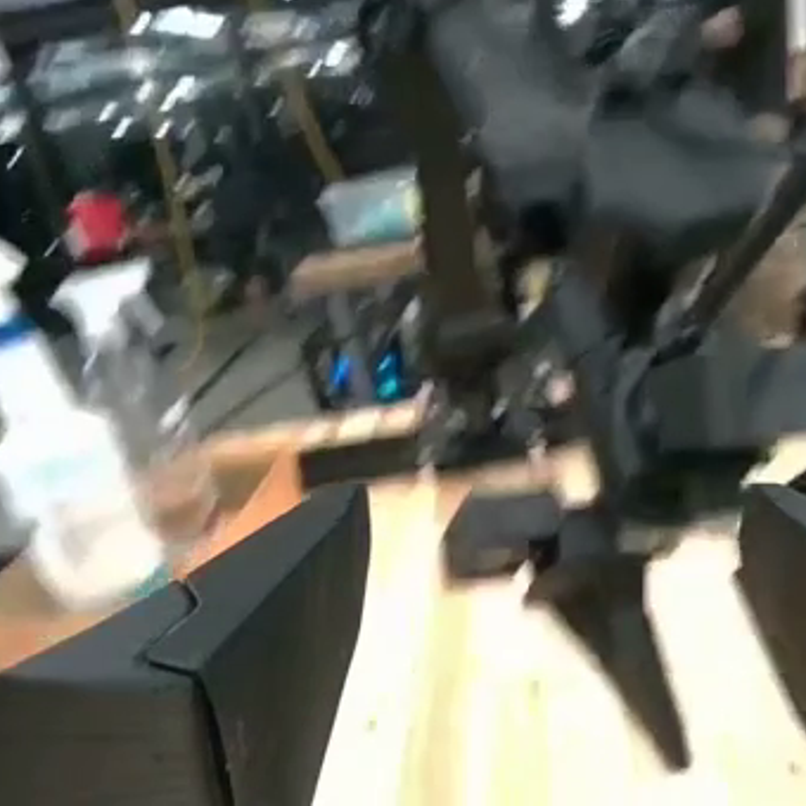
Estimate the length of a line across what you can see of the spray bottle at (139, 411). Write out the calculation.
Physical size ≈ 24.6 cm
Edges: (97, 269), (179, 544)
Size in pixels = sqrt((179 - 97)^2 + (544 - 269)^2) = 287 px
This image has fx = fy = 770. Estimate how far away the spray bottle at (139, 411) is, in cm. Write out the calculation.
Depth = focal length * physical size / size in pixels = 770 * 24.6 / 287 = 66.0 cm
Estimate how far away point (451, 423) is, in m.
0.775
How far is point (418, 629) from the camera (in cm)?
53.4
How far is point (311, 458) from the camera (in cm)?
80.3
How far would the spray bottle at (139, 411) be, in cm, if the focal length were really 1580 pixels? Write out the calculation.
Depth = focal length * physical size / size in pixels = 1580 * 24.6 / 287 = 135.4 cm
